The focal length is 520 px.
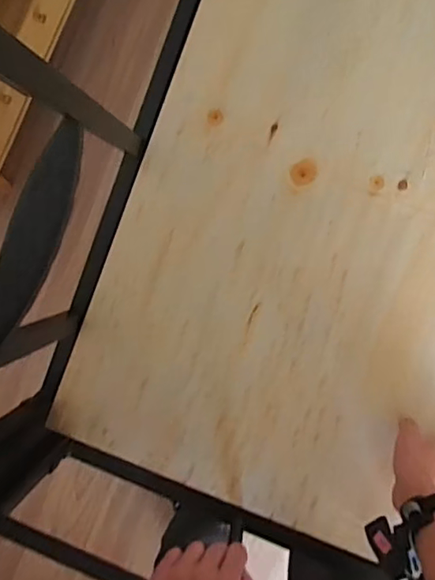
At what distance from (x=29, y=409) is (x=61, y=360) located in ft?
0.266

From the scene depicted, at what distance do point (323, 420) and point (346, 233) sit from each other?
0.269 m

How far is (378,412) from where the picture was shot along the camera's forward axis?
2.556ft

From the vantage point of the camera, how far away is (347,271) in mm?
768

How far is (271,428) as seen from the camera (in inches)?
31.35

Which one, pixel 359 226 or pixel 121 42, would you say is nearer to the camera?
pixel 359 226

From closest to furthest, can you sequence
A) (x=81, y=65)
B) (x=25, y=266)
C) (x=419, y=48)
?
(x=25, y=266), (x=419, y=48), (x=81, y=65)

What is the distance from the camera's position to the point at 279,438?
31.37 inches

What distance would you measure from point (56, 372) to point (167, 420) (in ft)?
0.603

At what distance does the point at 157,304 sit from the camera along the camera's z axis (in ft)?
2.595

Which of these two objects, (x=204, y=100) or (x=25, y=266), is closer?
(x=25, y=266)

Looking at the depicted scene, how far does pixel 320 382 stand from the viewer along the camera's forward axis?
0.787 meters

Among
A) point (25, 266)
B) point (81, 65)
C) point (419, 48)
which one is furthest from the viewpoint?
point (81, 65)

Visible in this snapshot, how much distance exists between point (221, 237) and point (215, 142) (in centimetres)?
14.3

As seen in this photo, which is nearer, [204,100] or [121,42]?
[204,100]

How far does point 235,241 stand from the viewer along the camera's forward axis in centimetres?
76.9

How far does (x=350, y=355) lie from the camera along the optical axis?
777 millimetres

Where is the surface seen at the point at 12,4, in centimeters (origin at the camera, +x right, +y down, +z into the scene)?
(-38.5, -53.2, 91.0)

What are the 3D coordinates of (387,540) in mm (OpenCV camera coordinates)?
(189, 272, 637)

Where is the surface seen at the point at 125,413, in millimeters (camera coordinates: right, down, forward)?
(-134, 175, 811)

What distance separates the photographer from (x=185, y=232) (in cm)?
77.8

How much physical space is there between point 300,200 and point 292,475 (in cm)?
39.0

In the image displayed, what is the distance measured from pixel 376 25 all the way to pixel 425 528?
65.7 centimetres
